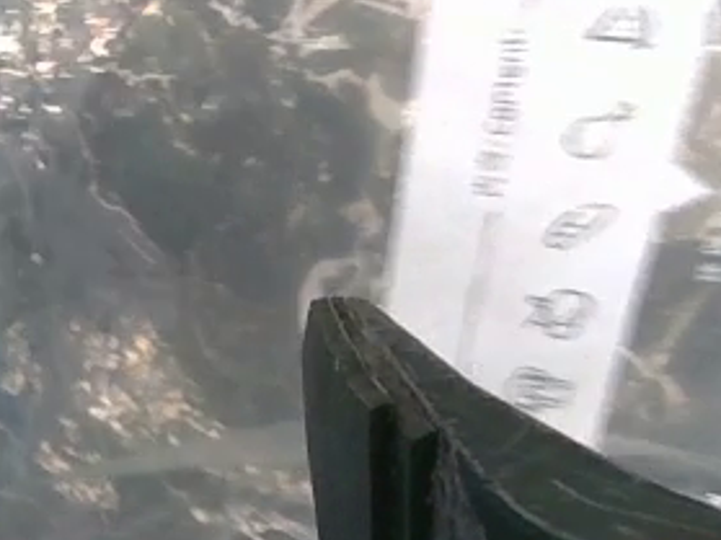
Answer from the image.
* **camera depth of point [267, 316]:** 10.3 inches
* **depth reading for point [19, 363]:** 10.2 inches
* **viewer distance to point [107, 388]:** 10.3 inches
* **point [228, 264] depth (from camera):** 10.2 inches
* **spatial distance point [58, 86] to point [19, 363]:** 2.6 inches
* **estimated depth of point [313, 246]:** 10.2 inches
